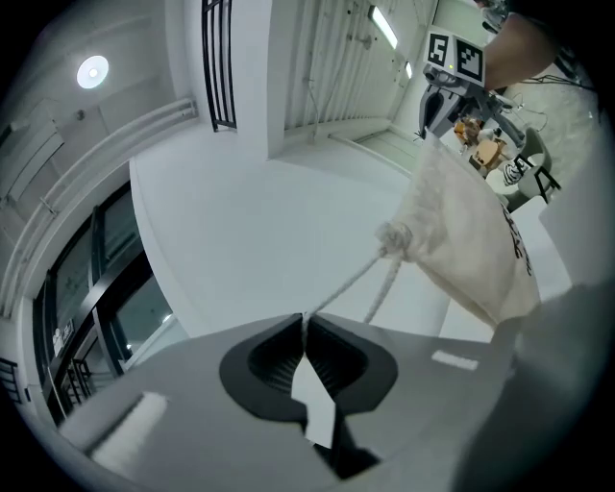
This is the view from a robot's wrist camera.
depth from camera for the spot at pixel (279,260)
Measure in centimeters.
69.6 cm.
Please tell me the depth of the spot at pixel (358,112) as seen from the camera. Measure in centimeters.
239.0 cm.
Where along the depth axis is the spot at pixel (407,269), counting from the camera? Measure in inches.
29.3 in.
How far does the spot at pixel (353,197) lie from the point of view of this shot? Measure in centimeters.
103.8 cm.
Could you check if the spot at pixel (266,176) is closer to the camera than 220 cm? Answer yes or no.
Yes.
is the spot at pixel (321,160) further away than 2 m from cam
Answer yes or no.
No.
